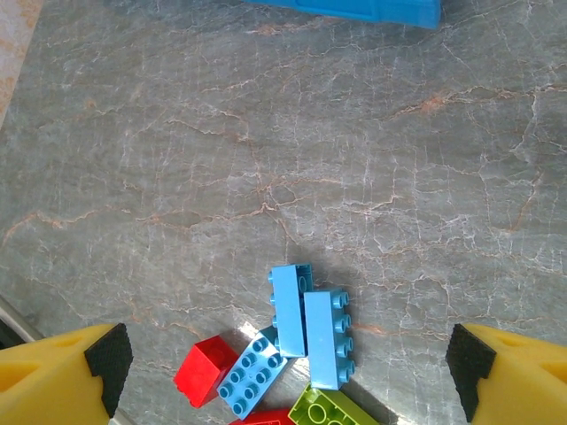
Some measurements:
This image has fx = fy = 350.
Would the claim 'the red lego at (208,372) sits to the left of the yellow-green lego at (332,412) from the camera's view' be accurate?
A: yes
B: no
A
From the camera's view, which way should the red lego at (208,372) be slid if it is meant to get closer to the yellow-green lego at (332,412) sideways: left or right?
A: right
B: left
A
